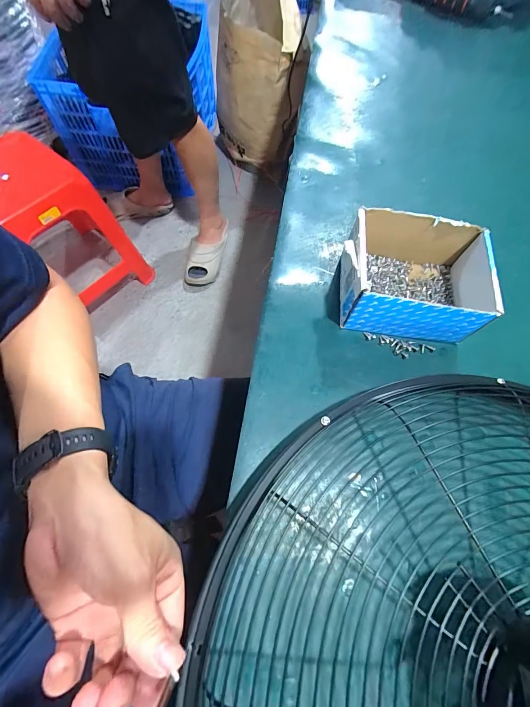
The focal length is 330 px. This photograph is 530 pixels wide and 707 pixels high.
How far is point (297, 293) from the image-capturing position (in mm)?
362

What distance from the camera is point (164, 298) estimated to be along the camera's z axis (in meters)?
1.178

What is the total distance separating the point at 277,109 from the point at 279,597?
124.2 centimetres

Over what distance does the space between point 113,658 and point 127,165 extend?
4.609 feet

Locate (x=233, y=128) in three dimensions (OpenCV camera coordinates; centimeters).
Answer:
(-11.9, -85.2, 119.2)

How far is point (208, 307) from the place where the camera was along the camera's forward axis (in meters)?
1.163

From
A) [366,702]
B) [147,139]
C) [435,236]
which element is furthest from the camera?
[147,139]

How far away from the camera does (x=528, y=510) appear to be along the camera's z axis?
0.836 feet

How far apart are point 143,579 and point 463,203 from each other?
1.882 feet

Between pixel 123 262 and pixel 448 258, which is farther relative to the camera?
pixel 123 262

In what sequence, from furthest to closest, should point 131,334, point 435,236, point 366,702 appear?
1. point 131,334
2. point 435,236
3. point 366,702

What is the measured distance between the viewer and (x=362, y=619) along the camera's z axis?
0.262m

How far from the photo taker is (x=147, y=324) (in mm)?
1148

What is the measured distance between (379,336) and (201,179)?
89.9 centimetres

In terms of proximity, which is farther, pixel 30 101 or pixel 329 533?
pixel 30 101

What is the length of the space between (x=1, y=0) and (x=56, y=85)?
224 millimetres

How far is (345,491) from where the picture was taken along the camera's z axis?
0.290 metres

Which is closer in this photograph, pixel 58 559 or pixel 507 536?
pixel 58 559

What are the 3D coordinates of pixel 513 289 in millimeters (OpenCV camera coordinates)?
(290, -76, 368)

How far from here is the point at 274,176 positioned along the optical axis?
4.065 feet

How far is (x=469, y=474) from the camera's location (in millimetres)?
265

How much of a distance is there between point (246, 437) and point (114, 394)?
0.803 ft

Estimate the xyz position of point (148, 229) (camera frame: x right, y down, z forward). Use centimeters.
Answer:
(-46.2, -50.1, 131.1)
